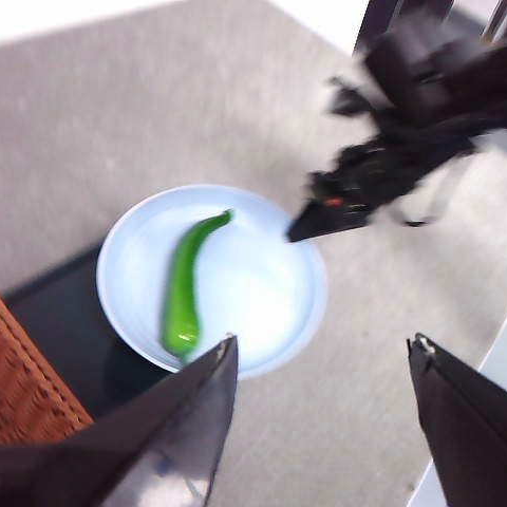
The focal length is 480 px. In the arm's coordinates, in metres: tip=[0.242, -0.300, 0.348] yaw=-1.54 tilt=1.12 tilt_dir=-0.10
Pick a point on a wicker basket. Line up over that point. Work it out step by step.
Wicker basket: at (27, 406)
Spot straight below the gripper: below the picture
Offset right in the picture ≈ -0.163 m
Offset up in the picture ≈ 0.098 m
Picture right, in the arm's axes = (cos(yaw), sin(yaw)) = (cos(-1.54), sin(-1.54)) = (0.031, -1.000)
Picture up, in the arm's axes = (-sin(yaw), cos(yaw)) = (1.000, 0.031)
Move = offset right · picture right + offset up · picture up = -0.163 · (0.031, -1.000) + 0.098 · (1.000, 0.031) = (0.093, 0.166) m
New position = tip + move = (0.242, -0.300) + (0.093, 0.166) = (0.335, -0.134) m
Distance to move = √(0.093² + 0.166²) = 0.190 m
Lined up already (within 0.02 m)? 0.190 ≥ 0.02, so no
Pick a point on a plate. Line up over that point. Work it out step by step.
Plate: at (260, 284)
Spot straight below the gripper: below the picture
Offset right in the picture ≈ 0.007 m
Offset up in the picture ≈ 0.274 m
Picture right, in the arm's axes = (cos(yaw), sin(yaw)) = (cos(-1.54), sin(-1.54)) = (0.031, -1.000)
Picture up, in the arm's axes = (-sin(yaw), cos(yaw)) = (1.000, 0.031)
Move = offset right · picture right + offset up · picture up = 0.007 · (0.031, -1.000) + 0.274 · (1.000, 0.031) = (0.274, 0.001) m
New position = tip + move = (0.242, -0.300) + (0.274, 0.001) = (0.516, -0.299) m
Distance to move = √(0.274² + 0.001²) = 0.274 m
Lined up already (within 0.02 m)? 0.274 ≥ 0.02, so no
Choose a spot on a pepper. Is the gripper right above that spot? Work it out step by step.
Pepper: at (181, 324)
Spot straight below the gripper: below the picture
Offset right in the picture ≈ -0.064 m
Offset up in the picture ≈ 0.190 m
Picture right, in the arm's axes = (cos(yaw), sin(yaw)) = (cos(-1.54), sin(-1.54)) = (0.031, -1.000)
Picture up, in the arm's axes = (-sin(yaw), cos(yaw)) = (1.000, 0.031)
Move = offset right · picture right + offset up · picture up = -0.064 · (0.031, -1.000) + 0.190 · (1.000, 0.031) = (0.188, 0.070) m
New position = tip + move = (0.242, -0.300) + (0.188, 0.070) = (0.430, -0.230) m
Distance to move = √(0.188² + 0.070²) = 0.201 m
Lined up (within 0.02 m)? 0.201 ≥ 0.02, so no
